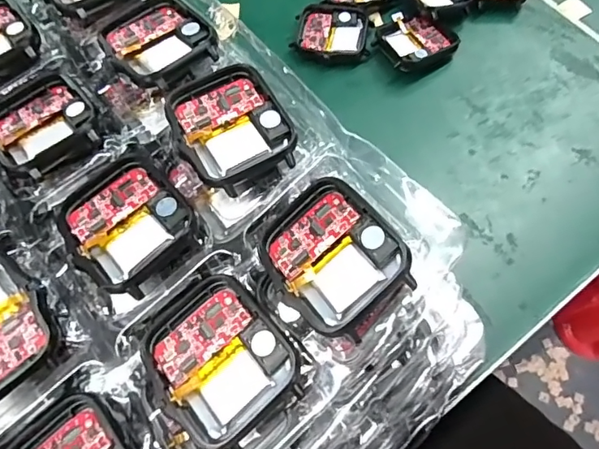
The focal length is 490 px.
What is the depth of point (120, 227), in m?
0.163
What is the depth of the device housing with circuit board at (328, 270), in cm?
15.4
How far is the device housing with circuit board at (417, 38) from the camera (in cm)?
29.7
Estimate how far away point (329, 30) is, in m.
0.300
